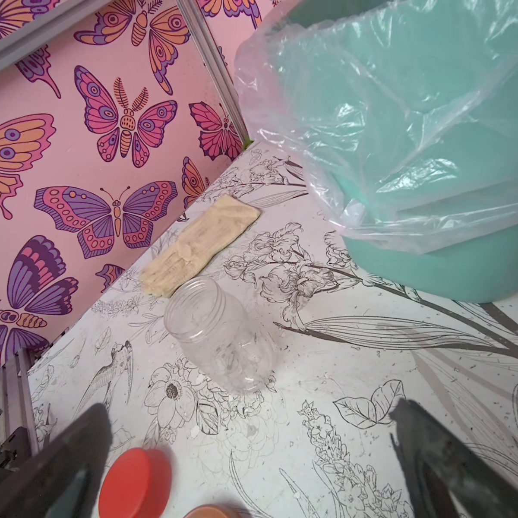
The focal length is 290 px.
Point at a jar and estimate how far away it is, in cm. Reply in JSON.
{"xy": [225, 342], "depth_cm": 27.4}
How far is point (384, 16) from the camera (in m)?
0.147
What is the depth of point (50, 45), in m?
0.527
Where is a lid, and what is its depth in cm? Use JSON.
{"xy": [139, 477], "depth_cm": 29.6}
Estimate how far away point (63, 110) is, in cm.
56.4
